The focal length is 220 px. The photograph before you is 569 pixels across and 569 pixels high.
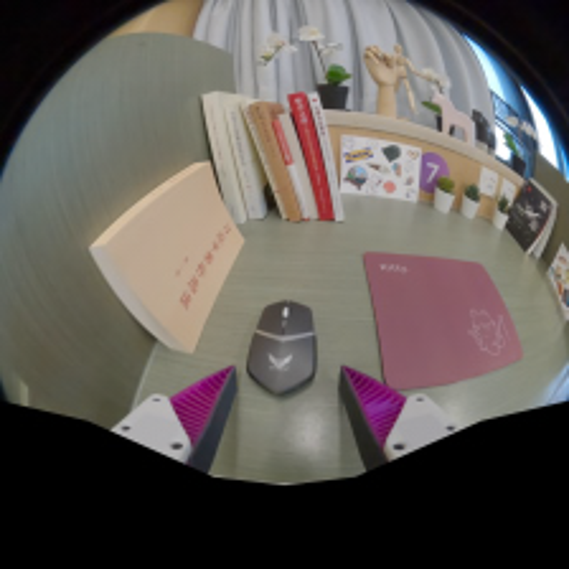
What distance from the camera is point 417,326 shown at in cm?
22.6

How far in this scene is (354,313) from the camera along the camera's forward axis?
9.90 inches

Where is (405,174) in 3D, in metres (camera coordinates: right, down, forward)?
(0.303, -0.277, 0.449)

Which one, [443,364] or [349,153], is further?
[349,153]

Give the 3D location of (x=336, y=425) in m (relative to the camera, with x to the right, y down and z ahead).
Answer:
(0.045, 0.125, 0.163)

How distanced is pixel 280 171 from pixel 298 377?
0.32m

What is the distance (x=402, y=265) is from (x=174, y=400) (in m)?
0.33

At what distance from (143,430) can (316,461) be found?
0.473 ft

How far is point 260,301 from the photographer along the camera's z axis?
0.28m

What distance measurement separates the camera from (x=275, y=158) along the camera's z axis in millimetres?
331

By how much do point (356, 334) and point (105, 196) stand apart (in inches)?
11.53

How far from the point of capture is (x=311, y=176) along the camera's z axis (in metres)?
0.35

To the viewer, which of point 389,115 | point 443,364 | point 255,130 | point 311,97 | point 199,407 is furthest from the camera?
point 389,115

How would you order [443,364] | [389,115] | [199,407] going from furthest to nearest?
[389,115], [443,364], [199,407]

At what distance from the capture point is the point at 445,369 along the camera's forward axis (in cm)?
18.1

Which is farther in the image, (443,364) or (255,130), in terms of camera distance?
(255,130)

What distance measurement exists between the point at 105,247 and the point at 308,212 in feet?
1.13

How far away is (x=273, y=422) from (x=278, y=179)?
358 mm

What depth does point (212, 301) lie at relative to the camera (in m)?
0.27

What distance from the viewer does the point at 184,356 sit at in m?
0.22

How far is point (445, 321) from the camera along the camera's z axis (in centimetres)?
22.5

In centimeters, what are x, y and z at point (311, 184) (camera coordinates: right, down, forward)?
(4.6, -17.5, 36.3)

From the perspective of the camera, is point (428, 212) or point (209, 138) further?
point (428, 212)
